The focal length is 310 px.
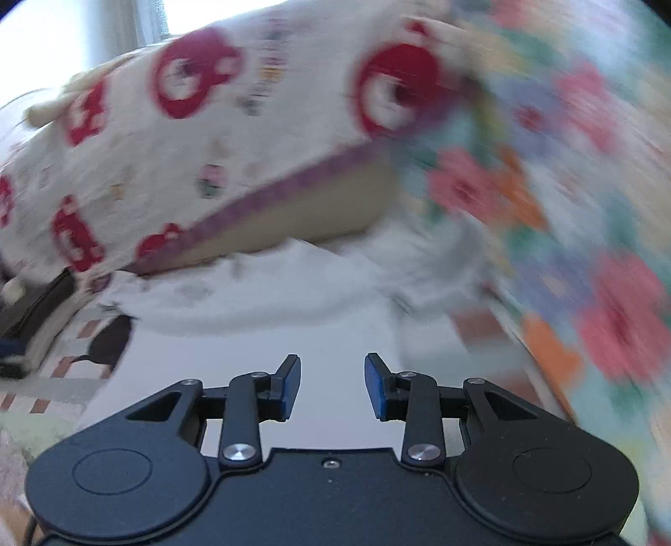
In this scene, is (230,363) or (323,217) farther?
(323,217)

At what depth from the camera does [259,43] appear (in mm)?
472

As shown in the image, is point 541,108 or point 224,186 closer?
point 541,108

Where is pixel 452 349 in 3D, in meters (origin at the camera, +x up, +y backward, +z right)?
(-0.074, -0.384, 0.154)

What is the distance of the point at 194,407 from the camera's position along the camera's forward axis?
3.04 inches

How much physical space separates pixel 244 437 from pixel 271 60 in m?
0.655

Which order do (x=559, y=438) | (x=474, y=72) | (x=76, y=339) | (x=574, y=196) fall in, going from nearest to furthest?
(x=559, y=438) → (x=574, y=196) → (x=474, y=72) → (x=76, y=339)

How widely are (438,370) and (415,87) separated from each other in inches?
18.47

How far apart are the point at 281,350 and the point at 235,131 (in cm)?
45.4

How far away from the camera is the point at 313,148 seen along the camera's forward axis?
565mm

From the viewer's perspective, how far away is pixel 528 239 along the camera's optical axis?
443mm

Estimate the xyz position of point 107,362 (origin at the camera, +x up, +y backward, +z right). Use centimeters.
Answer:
(-13.4, -47.6, -42.8)

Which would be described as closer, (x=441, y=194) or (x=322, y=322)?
(x=322, y=322)

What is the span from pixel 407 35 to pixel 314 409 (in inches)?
24.33

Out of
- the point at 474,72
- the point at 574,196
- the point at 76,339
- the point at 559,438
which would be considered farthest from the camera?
the point at 76,339

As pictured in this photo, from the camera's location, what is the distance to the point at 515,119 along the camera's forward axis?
404 millimetres

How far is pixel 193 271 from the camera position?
0.709 metres

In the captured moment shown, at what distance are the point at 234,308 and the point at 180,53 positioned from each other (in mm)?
576

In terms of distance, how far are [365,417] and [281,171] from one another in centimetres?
49.1

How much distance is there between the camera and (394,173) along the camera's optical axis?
23.99 inches

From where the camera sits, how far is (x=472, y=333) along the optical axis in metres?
0.397

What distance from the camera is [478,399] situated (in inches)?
3.04

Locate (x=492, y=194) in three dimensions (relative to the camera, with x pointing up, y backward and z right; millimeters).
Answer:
(183, -521, 300)
